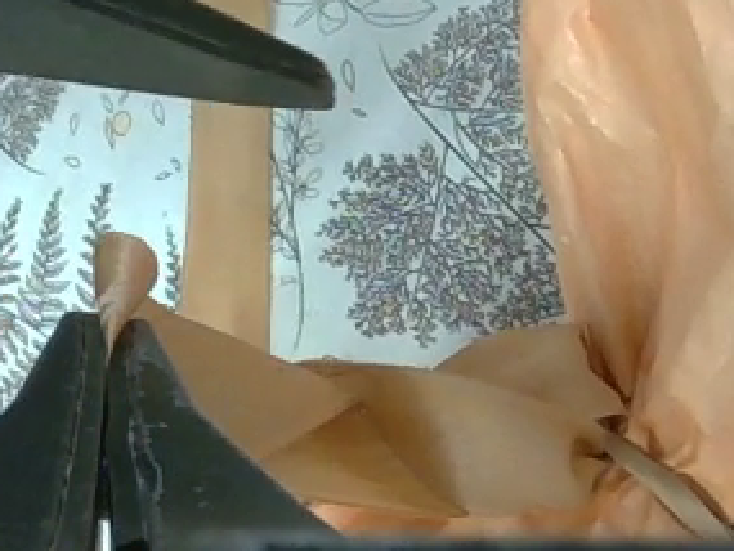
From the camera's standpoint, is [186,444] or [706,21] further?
[706,21]

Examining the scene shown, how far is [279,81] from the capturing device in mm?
171

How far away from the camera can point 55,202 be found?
33.9cm

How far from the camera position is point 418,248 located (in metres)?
0.284

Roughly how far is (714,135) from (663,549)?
6.09 inches

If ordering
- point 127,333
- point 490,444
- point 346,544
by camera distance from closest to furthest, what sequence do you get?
point 346,544
point 127,333
point 490,444

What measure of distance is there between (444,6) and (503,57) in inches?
0.85

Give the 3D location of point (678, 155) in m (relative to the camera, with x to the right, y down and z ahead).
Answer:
(0.049, -0.020, 0.195)

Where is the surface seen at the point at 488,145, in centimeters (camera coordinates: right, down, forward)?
(2.7, -3.2, 27.9)

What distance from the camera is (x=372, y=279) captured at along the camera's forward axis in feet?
0.943

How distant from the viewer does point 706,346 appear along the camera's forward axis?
0.194 meters

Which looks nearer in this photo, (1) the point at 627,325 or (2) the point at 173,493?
(2) the point at 173,493

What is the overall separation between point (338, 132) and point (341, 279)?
1.53 inches

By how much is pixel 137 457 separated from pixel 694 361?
124 millimetres

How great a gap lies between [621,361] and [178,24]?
0.104 m

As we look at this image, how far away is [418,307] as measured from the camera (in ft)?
0.924

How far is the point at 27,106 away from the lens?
0.350m

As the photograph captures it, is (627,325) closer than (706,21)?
No

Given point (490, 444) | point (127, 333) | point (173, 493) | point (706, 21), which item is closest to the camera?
point (173, 493)

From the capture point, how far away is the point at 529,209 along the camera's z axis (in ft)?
0.894

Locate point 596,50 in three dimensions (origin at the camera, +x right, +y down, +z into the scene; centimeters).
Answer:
(3.9, -4.0, 20.9)

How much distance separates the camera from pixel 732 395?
7.67 inches
